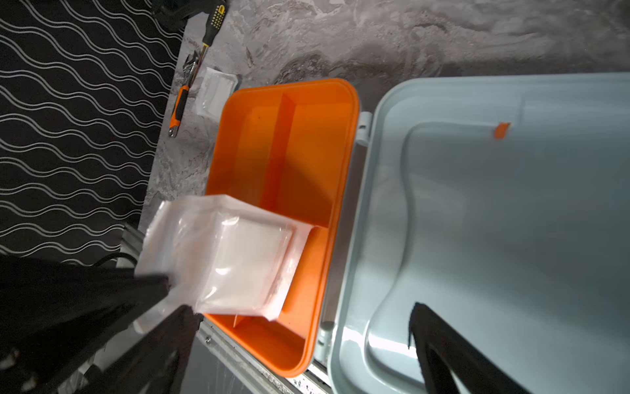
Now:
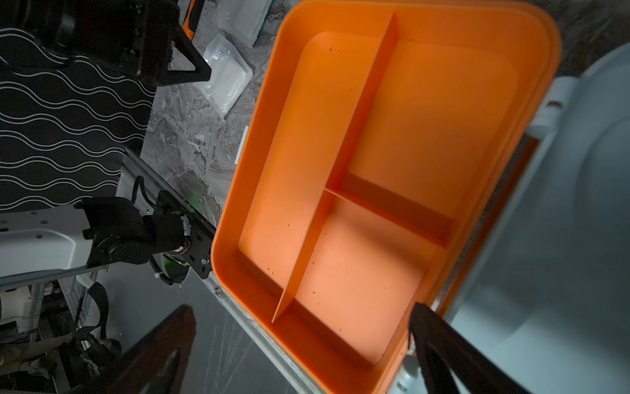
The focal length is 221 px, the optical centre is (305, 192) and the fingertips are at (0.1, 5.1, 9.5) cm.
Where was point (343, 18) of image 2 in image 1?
[260, 99]
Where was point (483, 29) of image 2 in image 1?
[328, 93]
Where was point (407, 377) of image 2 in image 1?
[323, 333]
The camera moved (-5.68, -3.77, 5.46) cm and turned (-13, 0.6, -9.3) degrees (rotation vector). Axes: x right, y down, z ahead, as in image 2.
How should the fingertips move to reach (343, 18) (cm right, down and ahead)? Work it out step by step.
In image 1: (260, 99)
Lens distortion: small
Without the rotation = (260, 99) rotated by (13, -0.6, 9.3) degrees = (273, 25)
Shift in x = 273 - 343 = -70 px
Pixels from centre = 273 - 305 = -32 px
Depth = (focal length * move right - pixels from centre * move ahead) / shift = (221 * (-5.68) - (-32) * 5.46) / (-70) = (-1255.28 - (-174.72)) / (-70) = -1080.56 / (-70) = 15.4 cm
Right of the camera ~ 2.7 cm
Down from the camera ~ -11.4 cm
From the fingertips = (right, down, depth) - fingertips = (2.7, -11.4, 15.4) - (0.1, 5.1, 9.5) = (2.6, -16.5, 5.9) cm
If I closed now, would that point be between the fingertips? no
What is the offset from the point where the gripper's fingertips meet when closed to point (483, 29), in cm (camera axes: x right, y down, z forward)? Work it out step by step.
In image 1: (328, 93)
Lens distortion: small
Without the rotation = (328, 93) rotated by (13, -0.6, 9.3) degrees = (351, 31)
Shift in x = 351 - 483 = -132 px
Pixels from centre = 351 - 305 = 46 px
Depth = (focal length * move right - pixels from centre * move ahead) / shift = (221 * (-5.68) - 46 * 5.46) / (-132) = (-1255.28 - 251.16) / (-132) = -1506.44 / (-132) = 11.4 cm
Right of the camera ~ 9.3 cm
Down from the camera ~ -7.9 cm
From the fingertips = (right, down, depth) - fingertips = (9.3, -7.9, 11.4) - (0.1, 5.1, 9.5) = (9.2, -13.0, 1.9) cm
If I closed now, would that point be between the fingertips? no
